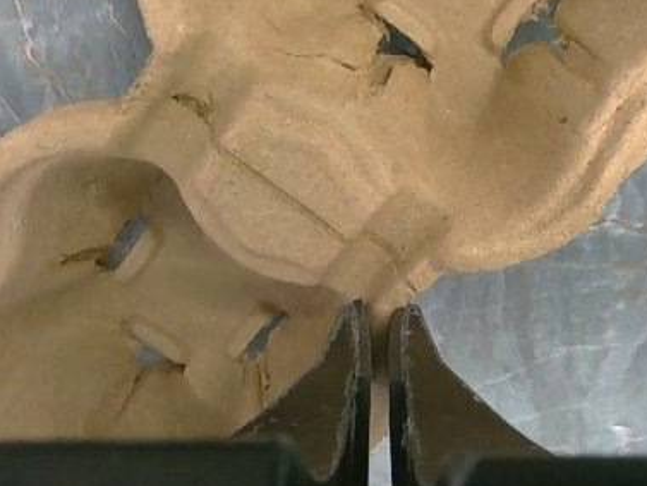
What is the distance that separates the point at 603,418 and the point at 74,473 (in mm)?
198

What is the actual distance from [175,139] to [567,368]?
0.131 m

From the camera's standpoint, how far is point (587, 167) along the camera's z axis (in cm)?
12.1

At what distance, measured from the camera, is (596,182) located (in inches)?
4.69

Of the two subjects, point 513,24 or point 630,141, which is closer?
point 630,141

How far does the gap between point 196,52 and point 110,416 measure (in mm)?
96

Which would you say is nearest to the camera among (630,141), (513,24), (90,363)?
(630,141)

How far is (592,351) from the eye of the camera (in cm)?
19.2

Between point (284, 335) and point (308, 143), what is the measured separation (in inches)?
2.06

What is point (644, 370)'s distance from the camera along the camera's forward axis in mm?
193

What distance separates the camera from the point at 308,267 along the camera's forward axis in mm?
139

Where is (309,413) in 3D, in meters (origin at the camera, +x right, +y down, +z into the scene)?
(-0.002, 0.022, 0.088)

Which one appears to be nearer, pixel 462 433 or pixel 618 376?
pixel 462 433

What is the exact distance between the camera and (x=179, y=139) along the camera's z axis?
13.8 cm

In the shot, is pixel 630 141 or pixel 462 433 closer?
pixel 462 433

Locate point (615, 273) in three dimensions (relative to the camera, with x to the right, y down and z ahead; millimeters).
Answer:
(82, 9, 183)

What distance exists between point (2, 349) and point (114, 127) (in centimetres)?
5.8

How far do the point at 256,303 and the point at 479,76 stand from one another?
76mm

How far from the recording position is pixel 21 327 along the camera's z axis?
158mm

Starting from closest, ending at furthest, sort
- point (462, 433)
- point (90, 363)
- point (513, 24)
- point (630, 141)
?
point (462, 433)
point (630, 141)
point (513, 24)
point (90, 363)

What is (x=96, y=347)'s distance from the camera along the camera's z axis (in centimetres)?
17.4

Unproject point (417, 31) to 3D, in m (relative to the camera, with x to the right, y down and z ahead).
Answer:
(0.022, -0.049, 0.154)

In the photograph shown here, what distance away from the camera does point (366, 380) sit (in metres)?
0.103
